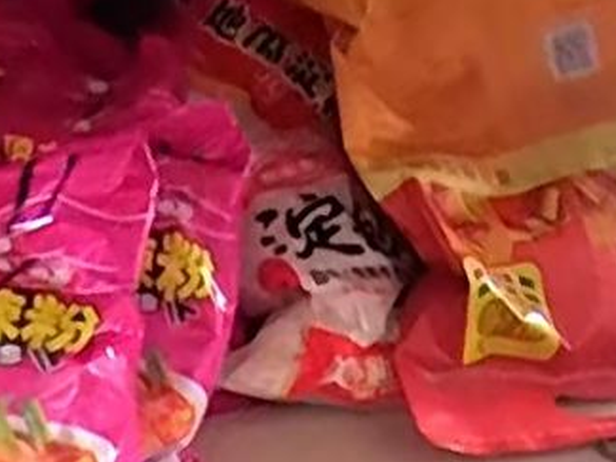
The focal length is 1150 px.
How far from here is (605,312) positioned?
0.51 meters

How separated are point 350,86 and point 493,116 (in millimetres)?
76

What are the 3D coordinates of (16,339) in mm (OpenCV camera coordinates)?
(-92, 35, 380)

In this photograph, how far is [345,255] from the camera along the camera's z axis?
19.54 inches

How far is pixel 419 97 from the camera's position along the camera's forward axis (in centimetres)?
54.2

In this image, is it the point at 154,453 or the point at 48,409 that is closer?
the point at 48,409

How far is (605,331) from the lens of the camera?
0.51 meters

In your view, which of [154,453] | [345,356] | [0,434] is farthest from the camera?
[345,356]

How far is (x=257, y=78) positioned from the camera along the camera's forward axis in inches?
22.63

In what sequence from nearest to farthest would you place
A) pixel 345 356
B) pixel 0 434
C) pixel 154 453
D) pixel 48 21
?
pixel 0 434 → pixel 154 453 → pixel 345 356 → pixel 48 21

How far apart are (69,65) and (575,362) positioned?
0.26 meters

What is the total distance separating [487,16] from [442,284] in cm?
13.5

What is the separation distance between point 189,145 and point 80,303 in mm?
90

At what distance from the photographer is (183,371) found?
0.43 metres

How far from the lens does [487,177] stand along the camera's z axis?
1.740ft

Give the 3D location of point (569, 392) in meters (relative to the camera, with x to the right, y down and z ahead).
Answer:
(0.117, 0.072, 0.502)

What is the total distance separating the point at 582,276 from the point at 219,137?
0.17m

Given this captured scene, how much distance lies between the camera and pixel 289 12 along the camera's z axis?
0.58m

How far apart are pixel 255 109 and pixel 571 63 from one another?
0.510ft

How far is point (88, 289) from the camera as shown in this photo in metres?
0.40

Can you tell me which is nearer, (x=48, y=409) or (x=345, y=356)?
(x=48, y=409)

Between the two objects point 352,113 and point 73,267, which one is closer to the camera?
point 73,267

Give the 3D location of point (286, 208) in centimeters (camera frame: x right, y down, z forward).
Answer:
(-0.9, -1.0, 51.3)
